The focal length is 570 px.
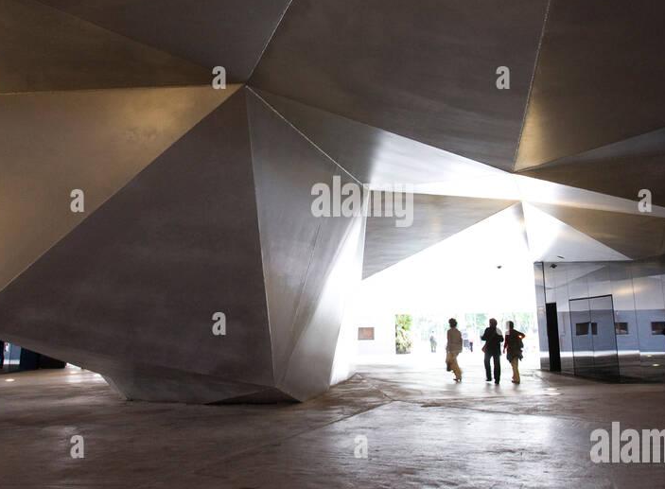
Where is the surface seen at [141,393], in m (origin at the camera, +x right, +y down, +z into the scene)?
(-4.77, 3.76, 14.59)

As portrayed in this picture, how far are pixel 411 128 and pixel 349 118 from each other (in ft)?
3.74

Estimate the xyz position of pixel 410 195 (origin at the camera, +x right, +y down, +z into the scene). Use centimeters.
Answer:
(219, -136, 1567)

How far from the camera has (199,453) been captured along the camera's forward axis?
7.96 metres

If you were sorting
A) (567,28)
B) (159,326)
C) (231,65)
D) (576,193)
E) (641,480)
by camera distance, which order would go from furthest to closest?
(576,193) > (159,326) > (231,65) > (567,28) > (641,480)

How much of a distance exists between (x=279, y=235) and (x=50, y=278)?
4046mm

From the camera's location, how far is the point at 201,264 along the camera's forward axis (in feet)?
34.5

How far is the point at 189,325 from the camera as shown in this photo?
11.1 m

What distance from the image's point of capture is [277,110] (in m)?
9.99

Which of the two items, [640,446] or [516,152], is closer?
[640,446]

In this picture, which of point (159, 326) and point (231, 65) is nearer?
point (231, 65)

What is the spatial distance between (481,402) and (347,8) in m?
9.87

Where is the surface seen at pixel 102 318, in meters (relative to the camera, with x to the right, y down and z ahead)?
(-4.24, 1.37, 10.82)

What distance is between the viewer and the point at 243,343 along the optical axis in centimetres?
1129

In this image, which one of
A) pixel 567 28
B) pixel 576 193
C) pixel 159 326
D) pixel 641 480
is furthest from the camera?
pixel 576 193

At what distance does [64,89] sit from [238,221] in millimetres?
3414

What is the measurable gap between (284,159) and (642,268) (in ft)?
54.1

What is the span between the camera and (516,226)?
20.4 m

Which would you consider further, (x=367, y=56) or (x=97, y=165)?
(x=97, y=165)

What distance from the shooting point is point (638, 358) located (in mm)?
20306

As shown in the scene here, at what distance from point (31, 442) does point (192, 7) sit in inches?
282

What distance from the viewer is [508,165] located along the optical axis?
1226 centimetres

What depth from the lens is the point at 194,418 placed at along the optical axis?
11454 millimetres
